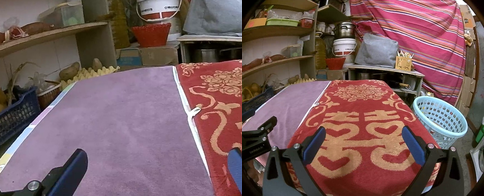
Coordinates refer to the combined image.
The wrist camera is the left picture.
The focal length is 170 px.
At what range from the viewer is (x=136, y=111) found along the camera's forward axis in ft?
1.078

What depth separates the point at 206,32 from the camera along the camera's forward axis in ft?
2.940

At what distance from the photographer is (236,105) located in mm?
260

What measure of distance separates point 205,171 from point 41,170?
0.228 meters

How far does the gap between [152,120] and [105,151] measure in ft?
0.331

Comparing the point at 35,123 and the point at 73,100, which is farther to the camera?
the point at 73,100

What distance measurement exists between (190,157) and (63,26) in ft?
2.408

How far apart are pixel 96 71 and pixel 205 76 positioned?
2.113ft

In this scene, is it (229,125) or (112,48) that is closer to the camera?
(229,125)

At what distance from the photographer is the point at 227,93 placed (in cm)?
31.1

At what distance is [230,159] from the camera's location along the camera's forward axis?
0.301ft

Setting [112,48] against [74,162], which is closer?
[74,162]

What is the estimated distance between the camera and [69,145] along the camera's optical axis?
0.892 feet

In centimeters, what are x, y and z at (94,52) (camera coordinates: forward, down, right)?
(98.0, -26.3, -16.3)

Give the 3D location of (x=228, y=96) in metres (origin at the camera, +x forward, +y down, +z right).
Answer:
(0.299, -0.005, 0.216)

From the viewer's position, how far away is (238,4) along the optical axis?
648mm

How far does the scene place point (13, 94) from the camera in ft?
2.115
